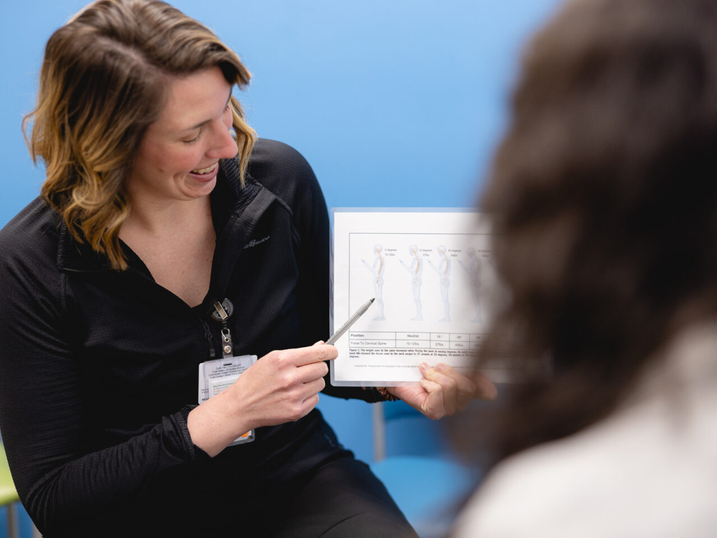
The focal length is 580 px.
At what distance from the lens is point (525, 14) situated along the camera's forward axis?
1420mm

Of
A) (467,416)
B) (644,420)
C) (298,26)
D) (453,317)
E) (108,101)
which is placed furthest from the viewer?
(298,26)

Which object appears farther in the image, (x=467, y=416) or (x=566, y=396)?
(x=467, y=416)

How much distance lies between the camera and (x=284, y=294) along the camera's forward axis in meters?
1.02

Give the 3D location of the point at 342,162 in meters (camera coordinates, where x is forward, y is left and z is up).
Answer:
(1.50, 0.04, 0.28)

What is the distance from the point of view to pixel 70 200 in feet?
2.85

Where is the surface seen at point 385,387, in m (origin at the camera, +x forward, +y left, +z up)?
(1.08, -0.05, -0.22)

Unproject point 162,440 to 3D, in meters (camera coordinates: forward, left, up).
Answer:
(0.85, 0.29, -0.25)

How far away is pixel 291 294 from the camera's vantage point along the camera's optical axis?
1049mm

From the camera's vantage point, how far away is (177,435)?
33.6 inches

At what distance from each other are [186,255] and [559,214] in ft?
2.35

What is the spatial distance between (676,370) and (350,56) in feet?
4.07

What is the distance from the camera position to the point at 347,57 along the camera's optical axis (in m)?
1.45

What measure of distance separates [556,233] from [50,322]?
2.46 ft

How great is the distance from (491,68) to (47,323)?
1.14 m

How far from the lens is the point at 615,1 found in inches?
15.4

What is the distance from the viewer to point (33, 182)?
1.55 meters

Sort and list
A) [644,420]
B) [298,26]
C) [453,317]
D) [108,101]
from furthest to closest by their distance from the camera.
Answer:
[298,26]
[453,317]
[108,101]
[644,420]

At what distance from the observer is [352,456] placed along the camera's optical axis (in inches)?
43.5

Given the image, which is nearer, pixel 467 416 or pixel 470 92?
pixel 467 416

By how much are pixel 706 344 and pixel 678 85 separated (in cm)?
17

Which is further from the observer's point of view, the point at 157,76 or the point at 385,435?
the point at 385,435

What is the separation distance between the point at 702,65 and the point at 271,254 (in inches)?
29.4
